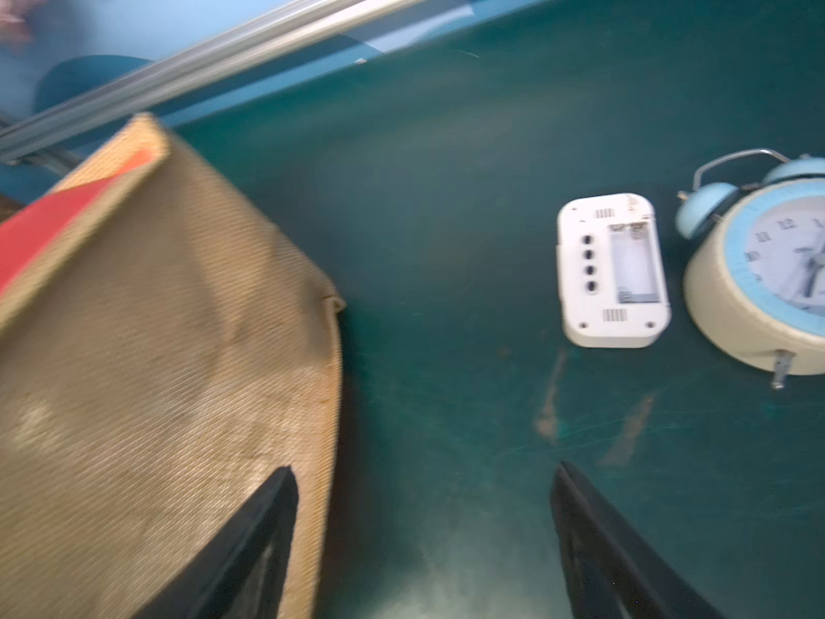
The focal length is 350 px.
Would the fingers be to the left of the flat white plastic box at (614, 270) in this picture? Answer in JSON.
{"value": true}
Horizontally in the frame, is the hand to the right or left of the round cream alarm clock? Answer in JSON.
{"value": "left"}
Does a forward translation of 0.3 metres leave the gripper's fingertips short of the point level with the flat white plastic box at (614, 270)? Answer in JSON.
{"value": false}
